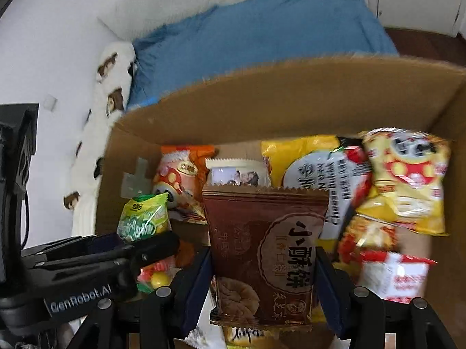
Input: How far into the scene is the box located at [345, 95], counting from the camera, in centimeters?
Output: 12.9 centimeters
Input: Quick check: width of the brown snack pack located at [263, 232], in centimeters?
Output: 5.3 centimeters
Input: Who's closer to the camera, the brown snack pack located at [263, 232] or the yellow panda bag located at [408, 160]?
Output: The brown snack pack
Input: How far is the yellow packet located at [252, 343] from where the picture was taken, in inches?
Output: 6.4 inches
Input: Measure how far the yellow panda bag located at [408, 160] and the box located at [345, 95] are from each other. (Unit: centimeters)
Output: 6.6 centimeters
